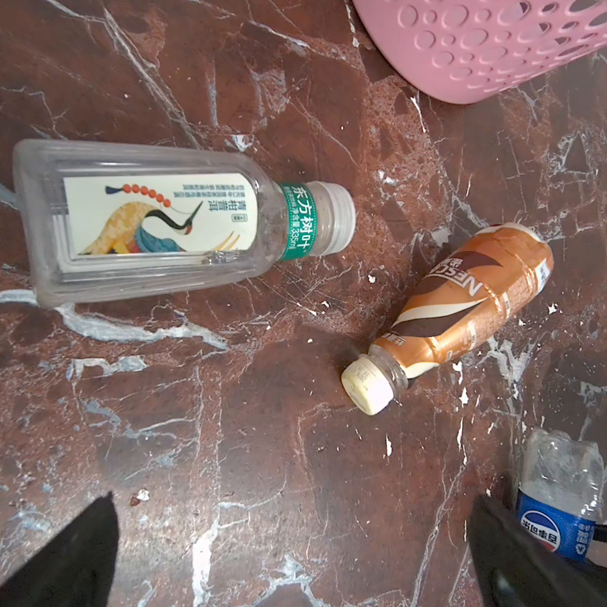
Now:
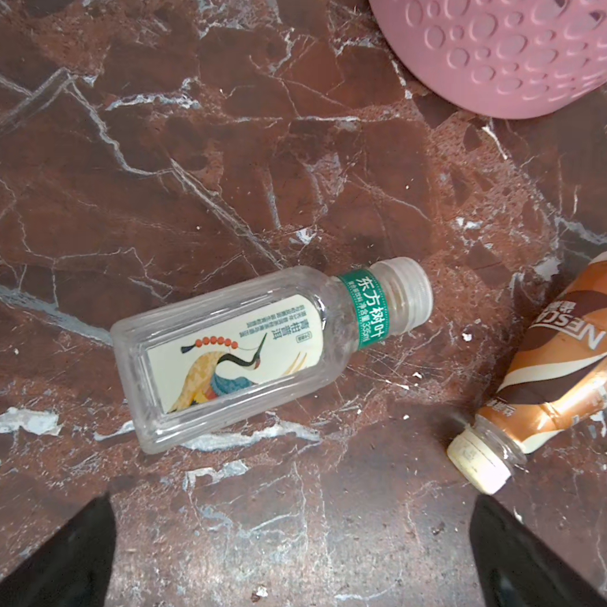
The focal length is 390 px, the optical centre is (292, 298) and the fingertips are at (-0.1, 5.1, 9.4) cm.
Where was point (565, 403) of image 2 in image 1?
[444, 339]
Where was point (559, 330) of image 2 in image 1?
[448, 279]
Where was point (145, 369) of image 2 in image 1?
[58, 198]
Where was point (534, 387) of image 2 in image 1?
[423, 323]
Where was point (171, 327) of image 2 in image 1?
[96, 163]
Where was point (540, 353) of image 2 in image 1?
[430, 296]
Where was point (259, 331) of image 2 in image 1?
[195, 197]
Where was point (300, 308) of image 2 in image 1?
[240, 188]
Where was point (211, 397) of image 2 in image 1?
[133, 250]
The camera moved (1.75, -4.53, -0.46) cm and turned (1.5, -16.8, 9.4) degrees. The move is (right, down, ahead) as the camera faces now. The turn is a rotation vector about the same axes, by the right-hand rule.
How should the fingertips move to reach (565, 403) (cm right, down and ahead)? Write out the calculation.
Match in image 1: (444, 339)
Lens distortion: small
With the camera's turn undone = (444, 339) rotated by (-1.5, 16.8, -9.4) degrees = (605, 317)
Shift in y = 317 − 403 = -86 px
Pixels from centre = 317 − 298 = 19 px
Depth = (focal length × move down − pixels from centre × move ahead) ÷ shift = (390 × (-4.53) − 19 × (-0.46)) ÷ (-86) = (-1766.7 − (-8.74)) ÷ (-86) = -1757.96 ÷ (-86) = 20.4 cm
Right of the camera ≈ 14.3 cm
Down from the camera ≈ 5.1 cm
From the fingertips = (right, down, depth) − fingertips = (14.3, 5.1, 20.4) − (-0.1, 5.1, 9.4) = (14.4, 0.0, 11.0) cm
Is that point where the fingertips would close? no
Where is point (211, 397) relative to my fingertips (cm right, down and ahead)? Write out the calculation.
Match in image 1: (133, 250)
Lens distortion: small, but non-square pixels can throw off triangulation
Depth by eye ≈ 16.5 cm
Right of the camera ≈ -3.5 cm
Down from the camera ≈ 3.9 cm
From the fingertips = (right, down, depth) − fingertips = (-3.5, 3.9, 16.5) − (-0.1, 5.1, 9.4) = (-3.4, -1.2, 7.1) cm
Is that point where the fingertips would close? no
